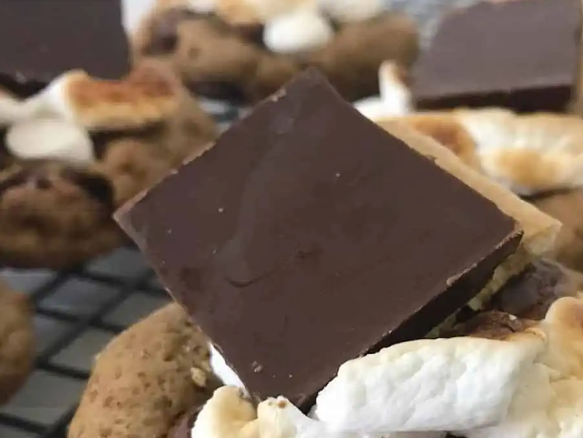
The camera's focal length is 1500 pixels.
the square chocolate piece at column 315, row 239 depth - 18.6 cm
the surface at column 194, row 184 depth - 19.3 cm
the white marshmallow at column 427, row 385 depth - 17.2 cm
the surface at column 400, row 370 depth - 17.1 cm
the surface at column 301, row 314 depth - 18.3 cm
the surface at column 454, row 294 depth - 18.2 cm
